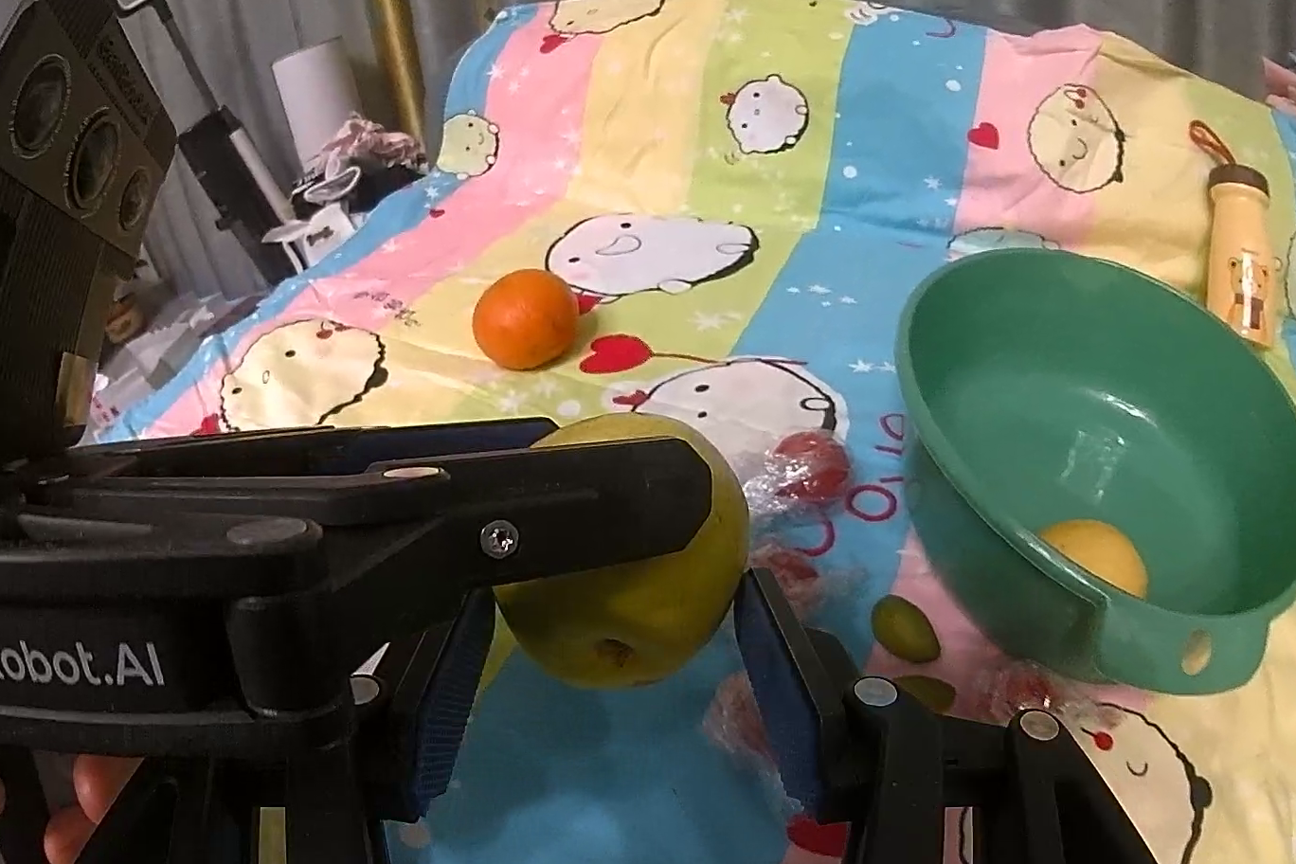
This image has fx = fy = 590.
After a quarter turn to the right, which edge would the green basin located at <1063, 385> be closer to, the top or bottom?
Answer: bottom
To focus on the yellow fruit located at <626, 624> instead of the orange located at <526, 312>, should a photographer set the lens farther or nearer?
Answer: nearer
